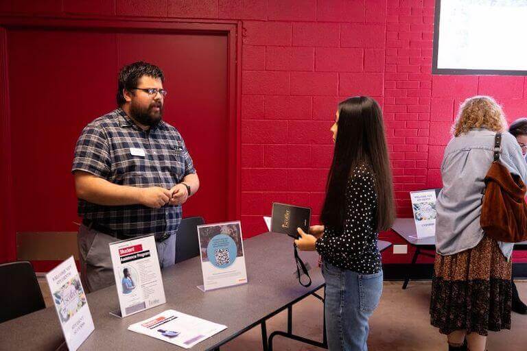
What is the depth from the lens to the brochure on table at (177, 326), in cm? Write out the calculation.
Opposite edges: (127, 329), (227, 327)
Actual size across the view ≈ 33.4 cm
Size in the image = sqrt((227 - 127)^2 + (329 - 327)^2) = 100 px
Focal length ≈ 440 px
Distance from the camera = focal length * actual size / size in the image = 440 * 33.4 / 100 = 147.0 cm
